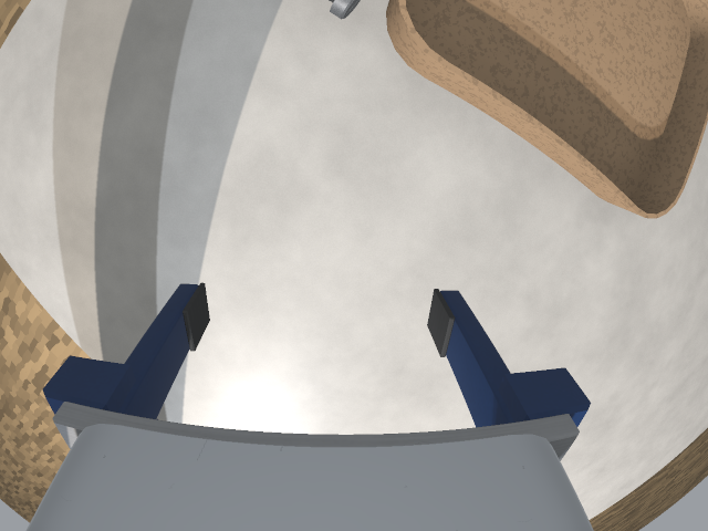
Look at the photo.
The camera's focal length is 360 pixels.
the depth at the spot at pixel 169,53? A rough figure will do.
18cm.
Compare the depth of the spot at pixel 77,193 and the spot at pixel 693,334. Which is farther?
The spot at pixel 693,334.
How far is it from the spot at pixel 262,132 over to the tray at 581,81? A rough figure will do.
22cm.
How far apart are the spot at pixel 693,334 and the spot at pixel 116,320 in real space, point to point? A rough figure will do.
62cm.
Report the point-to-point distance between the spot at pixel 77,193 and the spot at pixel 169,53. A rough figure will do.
13cm.
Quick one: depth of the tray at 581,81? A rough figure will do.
20cm.
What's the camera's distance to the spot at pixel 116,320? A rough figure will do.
25cm.
